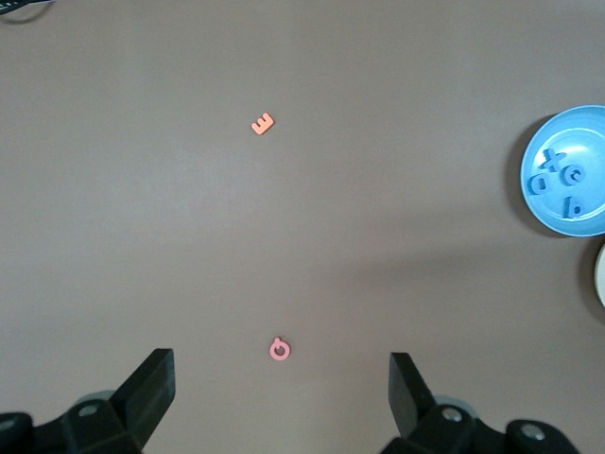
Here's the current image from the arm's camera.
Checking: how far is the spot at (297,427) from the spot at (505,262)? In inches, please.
About 17.6 in, straight-line.
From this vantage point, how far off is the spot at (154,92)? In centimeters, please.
Roughly 58.2 cm.
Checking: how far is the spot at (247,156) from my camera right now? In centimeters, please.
58.8 cm.
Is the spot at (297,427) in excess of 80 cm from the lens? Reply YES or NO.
NO
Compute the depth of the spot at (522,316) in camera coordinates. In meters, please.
Approximately 0.600 m.
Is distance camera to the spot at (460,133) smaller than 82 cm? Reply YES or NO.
YES
